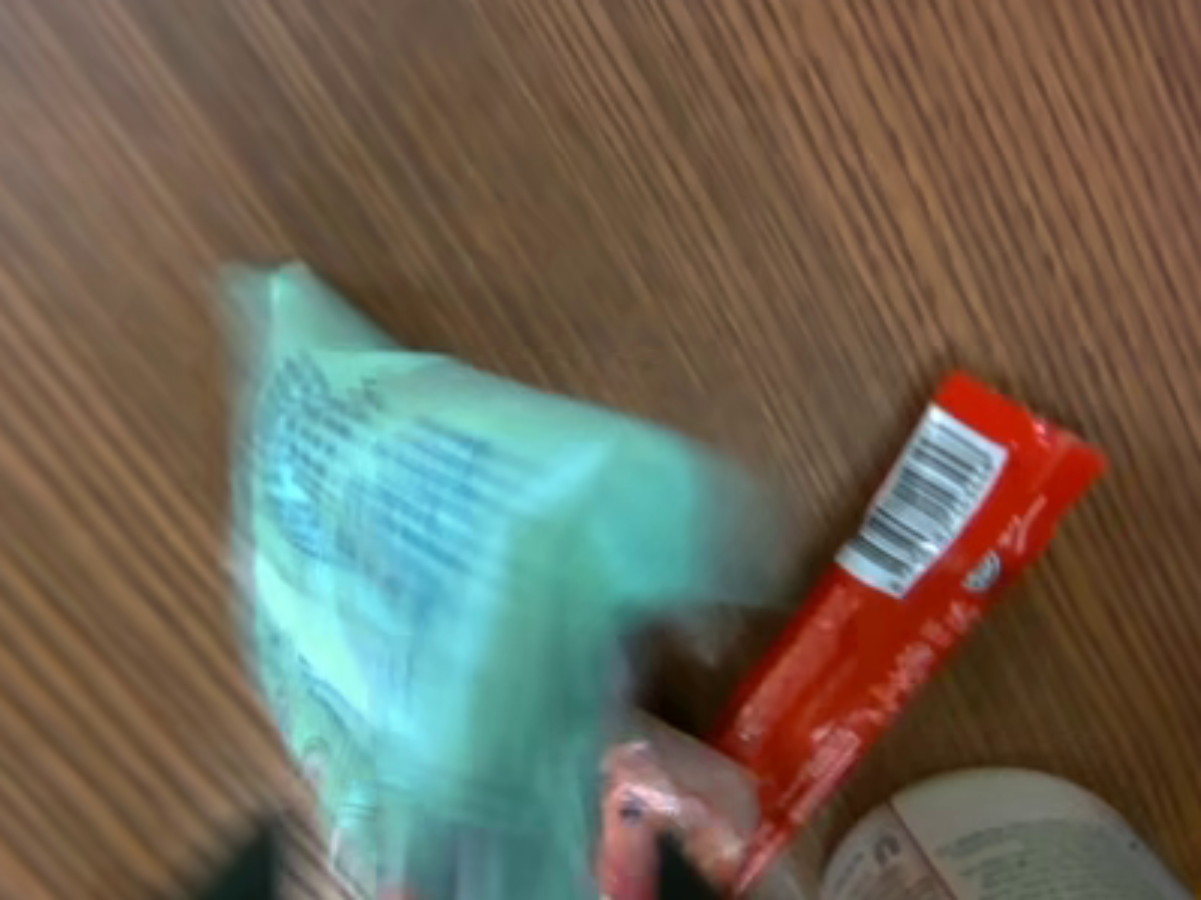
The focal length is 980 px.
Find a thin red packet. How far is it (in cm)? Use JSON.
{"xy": [991, 474], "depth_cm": 17.0}
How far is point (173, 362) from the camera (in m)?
0.18
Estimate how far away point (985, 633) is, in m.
0.19
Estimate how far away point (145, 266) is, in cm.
17.6
